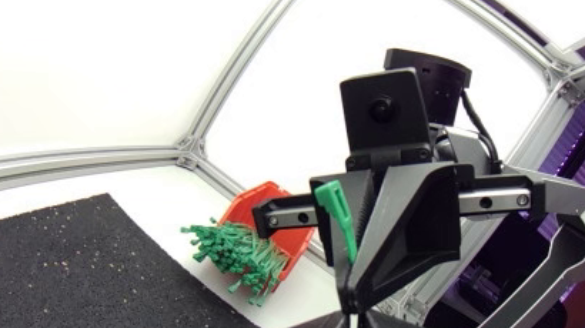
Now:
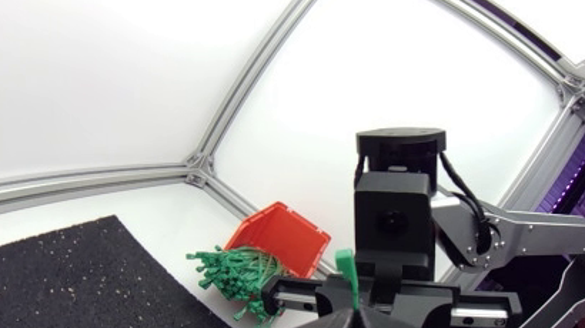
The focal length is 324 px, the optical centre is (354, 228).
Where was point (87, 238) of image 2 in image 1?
[81, 215]
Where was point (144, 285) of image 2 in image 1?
[138, 260]
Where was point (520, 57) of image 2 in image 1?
[508, 43]
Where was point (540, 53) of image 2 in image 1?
[528, 39]
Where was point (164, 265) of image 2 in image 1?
[157, 242]
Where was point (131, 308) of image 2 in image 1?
[126, 282]
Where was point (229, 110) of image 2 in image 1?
[220, 93]
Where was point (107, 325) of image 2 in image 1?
[101, 298]
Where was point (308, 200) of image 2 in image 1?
[299, 181]
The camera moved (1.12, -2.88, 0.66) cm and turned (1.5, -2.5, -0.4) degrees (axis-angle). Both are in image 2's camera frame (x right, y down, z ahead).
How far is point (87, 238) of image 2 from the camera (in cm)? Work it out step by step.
In image 1: (81, 215)
Lens distortion: too large to triangulate
Depth ≈ 36.5 cm
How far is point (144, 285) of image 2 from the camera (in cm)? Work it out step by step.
In image 1: (138, 260)
Lens distortion: too large to triangulate
Depth ≈ 38.7 cm
